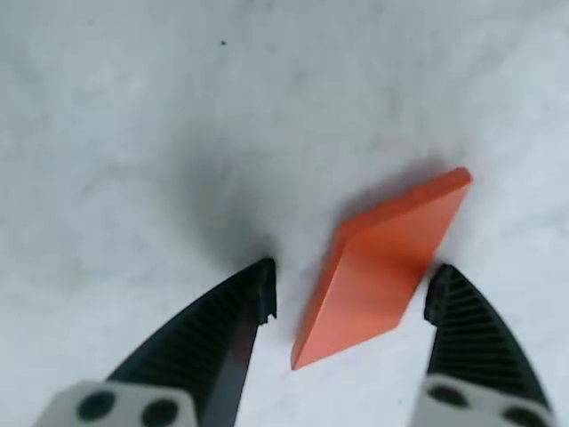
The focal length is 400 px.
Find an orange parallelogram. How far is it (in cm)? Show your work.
Location: (383, 266)
Endpoints: (330, 245), (416, 287)
Apparent span = √((416 − 330)² + (287 − 245)²) = 96 px
True span ≈ 3.3 cm
Depth = focal length × true span ÷ apparent span = 400 × 3.3 ÷ 96 = 13.8 cm
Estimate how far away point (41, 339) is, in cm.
13.7
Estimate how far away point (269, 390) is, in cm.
15.6
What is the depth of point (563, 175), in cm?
12.3
